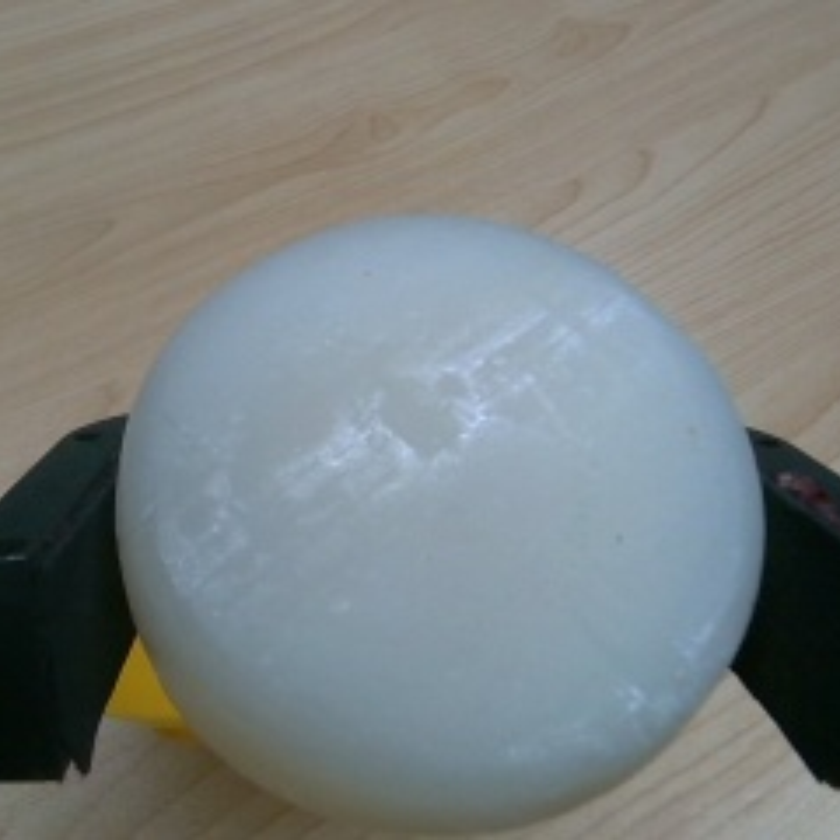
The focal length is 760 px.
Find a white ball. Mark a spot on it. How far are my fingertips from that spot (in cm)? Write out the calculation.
Where the fingertips would meet: pixel (404, 470), depth ≈ 11.4 cm
White ball: pixel (439, 498), depth ≈ 6.8 cm
Ahead = object depth − fingertip depth = 6.8 − 11.4 = -4.6 cm
Right of the fingertips ≈ -0.1 cm
Down from the fingertips ≈ 0.0 cm
Total distance = √(ahead² + right² + down²) = √((-4.6)² + (-0.1)² + 0.0²) = 4.6 cm
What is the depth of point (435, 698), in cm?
6.4
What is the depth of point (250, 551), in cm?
6.8
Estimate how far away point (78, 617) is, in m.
0.07
